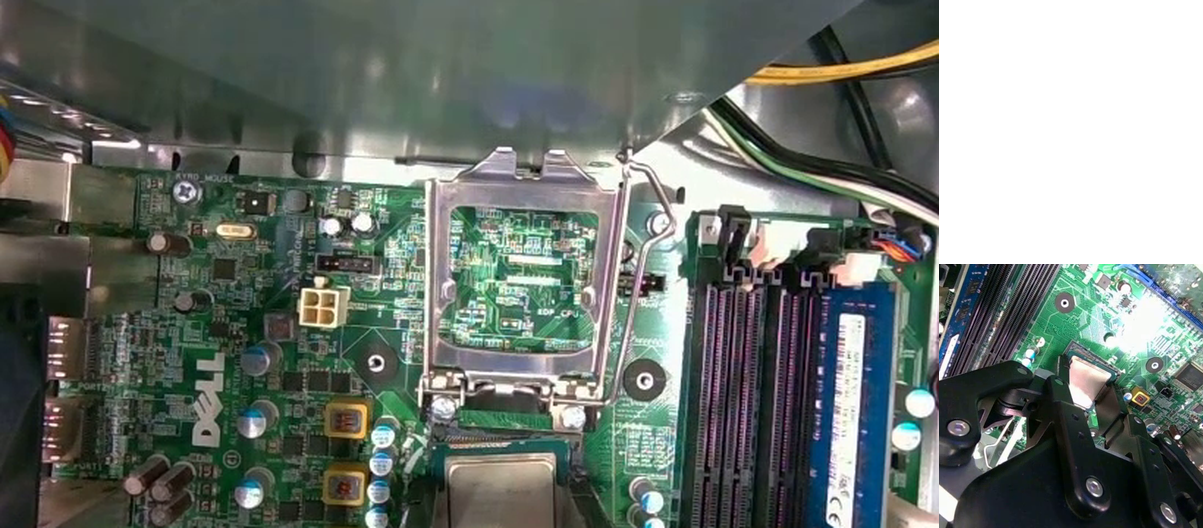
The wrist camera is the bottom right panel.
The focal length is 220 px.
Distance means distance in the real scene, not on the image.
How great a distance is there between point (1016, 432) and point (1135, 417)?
0.303ft

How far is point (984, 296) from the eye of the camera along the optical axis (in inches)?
4.89

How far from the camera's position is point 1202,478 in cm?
10.1

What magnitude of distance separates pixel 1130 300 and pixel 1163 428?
108 mm

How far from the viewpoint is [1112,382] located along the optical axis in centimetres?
15.6

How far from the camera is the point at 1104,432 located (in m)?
0.133

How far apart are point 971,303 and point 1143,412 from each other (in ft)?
0.465

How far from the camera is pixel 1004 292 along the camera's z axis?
127 mm

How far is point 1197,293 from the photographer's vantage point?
82 millimetres

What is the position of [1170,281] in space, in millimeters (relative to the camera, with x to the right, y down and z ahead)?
(43, -49, 93)

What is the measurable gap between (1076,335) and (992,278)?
5.9cm

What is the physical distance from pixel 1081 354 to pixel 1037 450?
0.087m

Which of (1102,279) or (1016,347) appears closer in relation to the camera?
(1102,279)

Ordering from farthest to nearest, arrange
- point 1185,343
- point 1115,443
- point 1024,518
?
point 1185,343
point 1115,443
point 1024,518

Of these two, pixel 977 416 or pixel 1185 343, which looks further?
pixel 1185 343

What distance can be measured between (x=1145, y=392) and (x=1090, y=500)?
0.115m

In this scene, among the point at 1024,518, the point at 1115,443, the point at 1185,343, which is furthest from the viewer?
the point at 1185,343

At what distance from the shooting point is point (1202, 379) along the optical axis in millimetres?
158

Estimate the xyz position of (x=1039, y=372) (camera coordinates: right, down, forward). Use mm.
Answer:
(-18, -14, 126)

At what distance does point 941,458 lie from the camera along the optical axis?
0.061 m

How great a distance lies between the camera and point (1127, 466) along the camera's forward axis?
0.088 metres

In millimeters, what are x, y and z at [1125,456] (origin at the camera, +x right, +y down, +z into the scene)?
(23, 26, 94)
